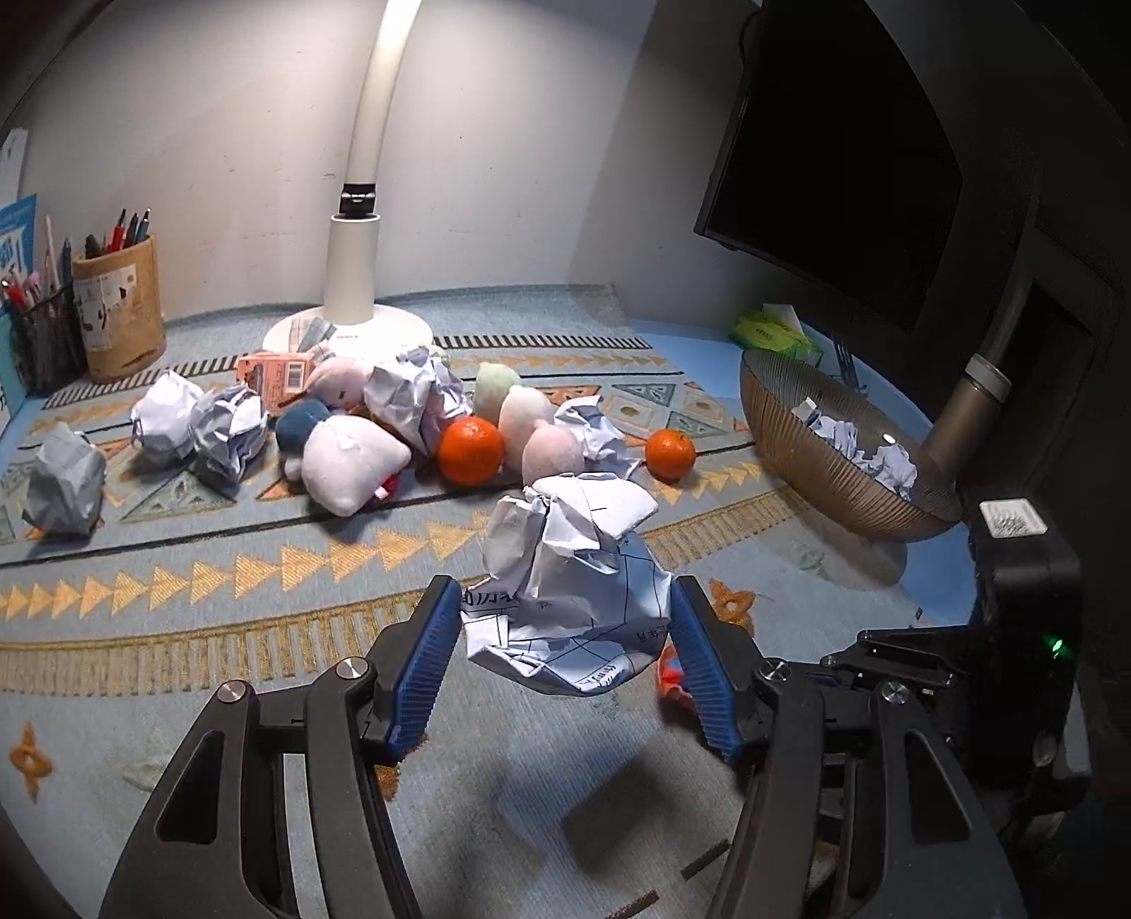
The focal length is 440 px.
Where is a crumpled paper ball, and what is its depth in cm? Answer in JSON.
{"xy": [572, 587], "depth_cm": 10.3}
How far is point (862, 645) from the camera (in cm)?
16.0
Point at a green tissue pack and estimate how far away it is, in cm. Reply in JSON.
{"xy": [770, 332], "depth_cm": 61.8}
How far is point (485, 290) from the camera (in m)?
0.478
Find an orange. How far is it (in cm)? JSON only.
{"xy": [469, 449], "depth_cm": 23.9}
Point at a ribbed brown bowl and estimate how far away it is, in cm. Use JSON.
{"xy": [799, 452], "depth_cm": 28.4}
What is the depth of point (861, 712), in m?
0.061
